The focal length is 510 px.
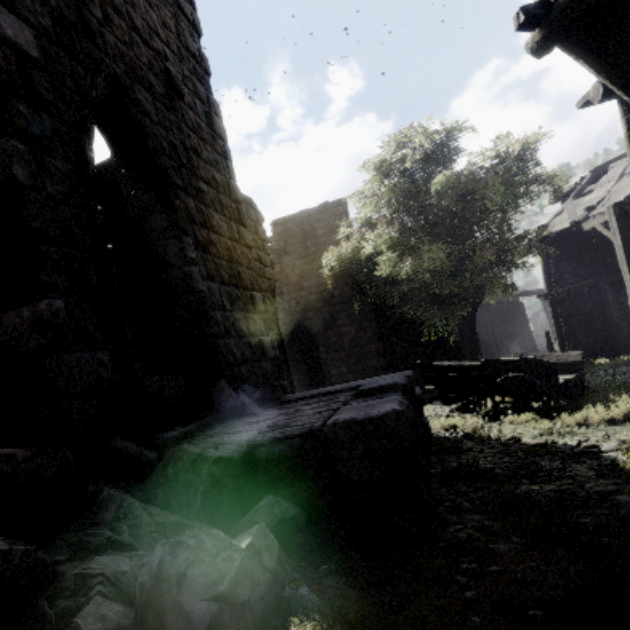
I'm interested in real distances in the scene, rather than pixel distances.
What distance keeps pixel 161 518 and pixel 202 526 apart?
270mm

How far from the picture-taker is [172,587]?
2089 millimetres

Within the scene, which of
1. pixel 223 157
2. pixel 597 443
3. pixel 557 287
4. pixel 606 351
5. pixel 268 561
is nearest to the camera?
pixel 268 561

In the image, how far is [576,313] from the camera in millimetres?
26672

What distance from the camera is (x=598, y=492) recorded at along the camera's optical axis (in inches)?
182

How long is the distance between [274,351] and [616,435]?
5.30 metres

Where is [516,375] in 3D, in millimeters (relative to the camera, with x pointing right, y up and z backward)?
(4189, -1332, -11299)

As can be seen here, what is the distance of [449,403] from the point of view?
12459mm

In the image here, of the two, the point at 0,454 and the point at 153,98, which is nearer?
the point at 0,454

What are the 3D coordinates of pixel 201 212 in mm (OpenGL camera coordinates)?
(-1713, 1496, -7603)

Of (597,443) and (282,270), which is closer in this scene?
(597,443)

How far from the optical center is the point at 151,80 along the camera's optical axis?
7058 mm

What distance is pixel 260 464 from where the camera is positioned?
384cm

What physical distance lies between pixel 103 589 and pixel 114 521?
83 centimetres

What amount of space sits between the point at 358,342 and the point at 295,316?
366 centimetres

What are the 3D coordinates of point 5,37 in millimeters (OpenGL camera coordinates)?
(-2524, 2241, -4127)

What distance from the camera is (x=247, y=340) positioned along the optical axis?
8.13 m

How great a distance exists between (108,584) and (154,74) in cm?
688

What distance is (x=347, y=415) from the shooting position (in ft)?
12.3

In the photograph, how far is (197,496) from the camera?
335 cm

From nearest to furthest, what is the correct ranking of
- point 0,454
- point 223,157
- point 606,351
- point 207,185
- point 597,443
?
1. point 0,454
2. point 597,443
3. point 207,185
4. point 223,157
5. point 606,351

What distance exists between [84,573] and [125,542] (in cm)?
42
